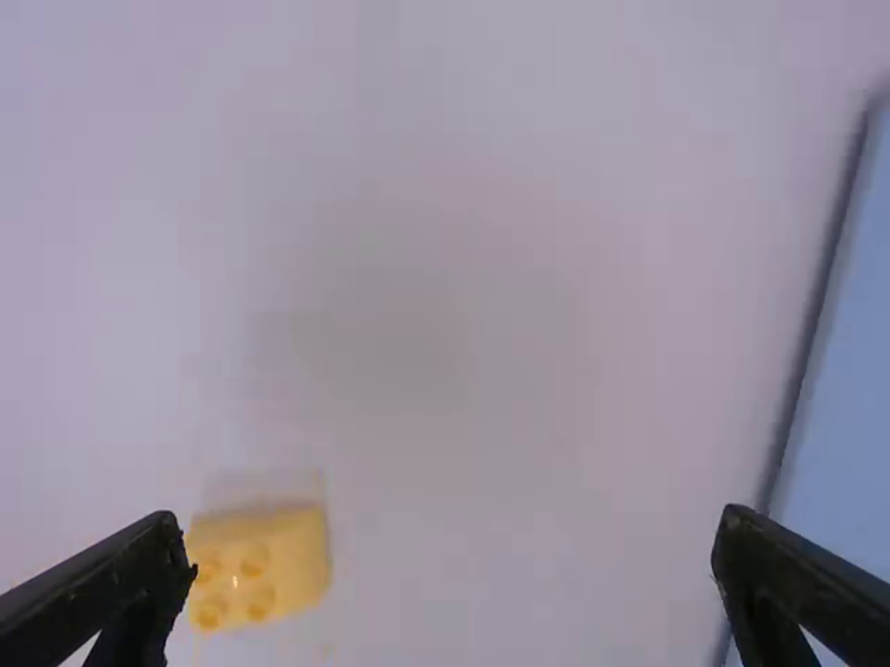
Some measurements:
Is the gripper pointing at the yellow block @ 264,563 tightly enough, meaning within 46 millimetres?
No
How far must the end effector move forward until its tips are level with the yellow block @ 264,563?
Around 63 millimetres forward.
